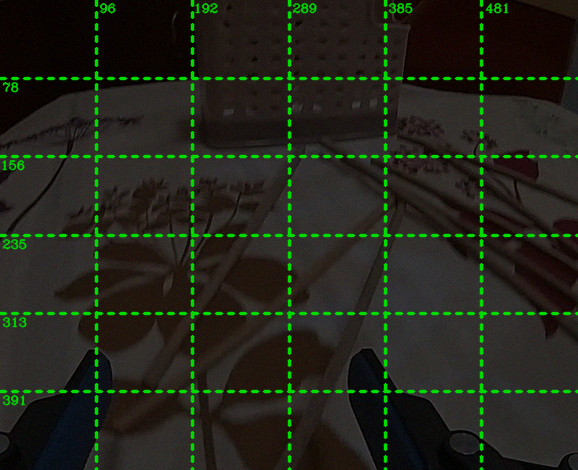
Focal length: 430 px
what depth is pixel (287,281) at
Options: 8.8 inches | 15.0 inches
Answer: 8.8 inches
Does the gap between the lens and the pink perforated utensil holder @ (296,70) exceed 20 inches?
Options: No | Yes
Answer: No
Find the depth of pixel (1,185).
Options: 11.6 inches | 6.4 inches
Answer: 11.6 inches
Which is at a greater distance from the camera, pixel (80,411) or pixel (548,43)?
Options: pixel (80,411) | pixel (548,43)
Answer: pixel (548,43)
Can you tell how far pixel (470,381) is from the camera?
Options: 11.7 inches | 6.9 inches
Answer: 6.9 inches
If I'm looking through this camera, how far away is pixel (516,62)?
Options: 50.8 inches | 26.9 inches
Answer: 26.9 inches
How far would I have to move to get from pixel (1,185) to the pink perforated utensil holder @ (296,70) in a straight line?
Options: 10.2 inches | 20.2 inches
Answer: 10.2 inches
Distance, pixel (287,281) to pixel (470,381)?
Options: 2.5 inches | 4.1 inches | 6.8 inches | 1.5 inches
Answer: 4.1 inches
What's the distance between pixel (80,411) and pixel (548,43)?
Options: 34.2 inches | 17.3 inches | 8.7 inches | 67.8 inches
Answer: 34.2 inches
